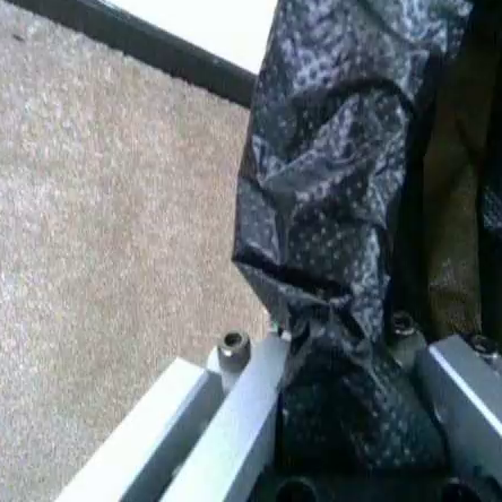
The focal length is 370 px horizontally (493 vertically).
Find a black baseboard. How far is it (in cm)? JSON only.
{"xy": [210, 75], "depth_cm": 49.1}
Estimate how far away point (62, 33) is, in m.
0.428
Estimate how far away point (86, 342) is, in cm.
37.1
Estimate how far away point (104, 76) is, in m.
0.444
